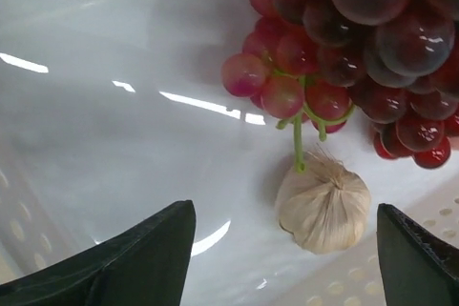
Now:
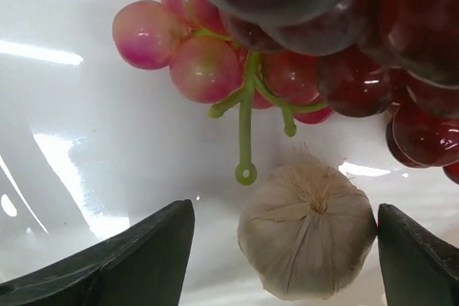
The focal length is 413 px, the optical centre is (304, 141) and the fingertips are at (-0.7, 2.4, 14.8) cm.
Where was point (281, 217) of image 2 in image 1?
[311, 194]
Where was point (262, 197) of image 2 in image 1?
[295, 183]
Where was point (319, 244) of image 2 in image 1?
[338, 212]
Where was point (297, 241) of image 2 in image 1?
[324, 210]
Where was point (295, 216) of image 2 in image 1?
[321, 193]
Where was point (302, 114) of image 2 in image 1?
[329, 127]
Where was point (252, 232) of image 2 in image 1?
[289, 207]
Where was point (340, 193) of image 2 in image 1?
[349, 176]
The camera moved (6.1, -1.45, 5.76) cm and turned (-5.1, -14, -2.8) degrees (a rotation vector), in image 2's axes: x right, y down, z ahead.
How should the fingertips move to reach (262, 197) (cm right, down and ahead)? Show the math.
Same point in image 1: (295, 183)
Lens distortion: small
Without the rotation = (295, 183) rotated by (5.1, 14, 2.8) degrees = (396, 149)
Shift in x = 396 - 262 = 134 px
Pixels from centre = 396 - 304 = 92 px
Depth = (focal length * move right - pixels from centre * move ahead) / shift = (413 * 6.1 - 92 * 5.76) / 134 = (2519.3 - 529.92) / 134 = 1989.38 / 134 = 14.8 cm
Right of the camera = (x - centre x) * depth / focal length = (262 - 304) * 14.8 / 413 = -1.5 cm
Down from the camera = (y - centre y) * depth / focal length = (197 - 141) * 14.8 / 413 = 2.0 cm
From the fingertips = (right, down, depth) - fingertips = (-1.5, 2.0, 14.8) - (-0.7, 2.4, 14.8) = (-0.8, -0.4, 0.0) cm
Between the fingers? yes
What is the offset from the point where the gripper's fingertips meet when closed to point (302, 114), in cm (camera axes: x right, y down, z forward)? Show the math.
Same point in image 1: (329, 127)
Lens distortion: small
Without the rotation = (329, 127) rotated by (5.1, 14, 2.8) degrees = (436, 92)
Shift in x = 436 - 302 = 134 px
Pixels from centre = 436 - 304 = 132 px
Depth = (focal length * move right - pixels from centre * move ahead) / shift = (413 * 6.1 - 132 * 5.76) / 134 = (2519.3 - 760.32) / 134 = 1758.98 / 134 = 13.1 cm
Right of the camera = (x - centre x) * depth / focal length = (302 - 304) * 13.1 / 413 = -0.1 cm
Down from the camera = (y - centre y) * depth / focal length = (114 - 141) * 13.1 / 413 = -0.9 cm
From the fingertips = (right, down, depth) - fingertips = (-0.1, -0.9, 13.1) - (-0.7, 2.4, 14.8) = (0.6, -3.3, -1.7) cm
Between the fingers? no
